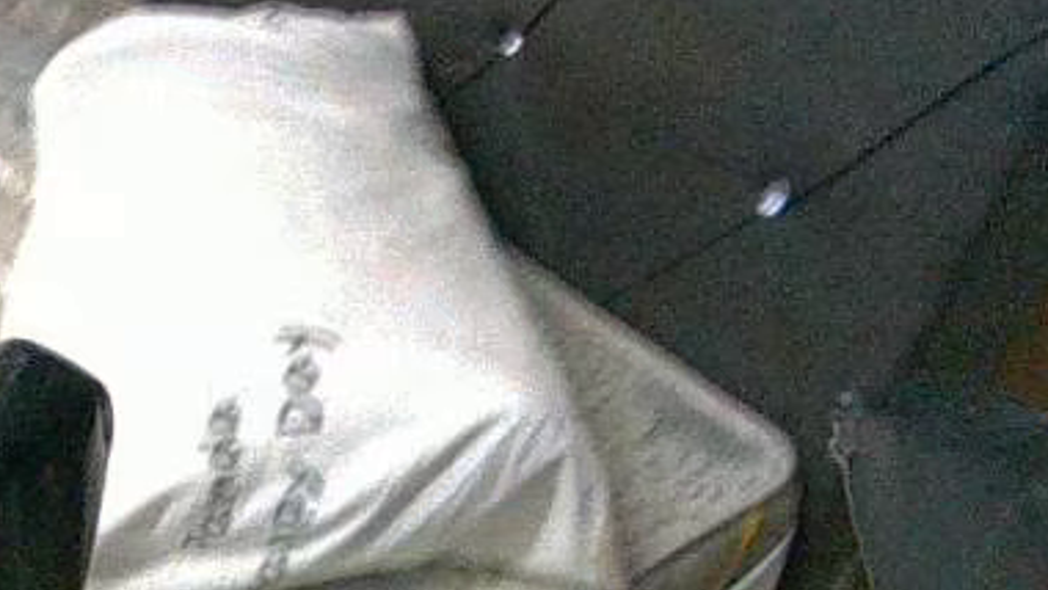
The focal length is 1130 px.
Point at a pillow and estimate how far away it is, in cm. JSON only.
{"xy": [318, 354], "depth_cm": 61.7}
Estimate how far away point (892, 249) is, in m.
0.73
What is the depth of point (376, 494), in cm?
60.4
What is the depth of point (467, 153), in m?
1.00
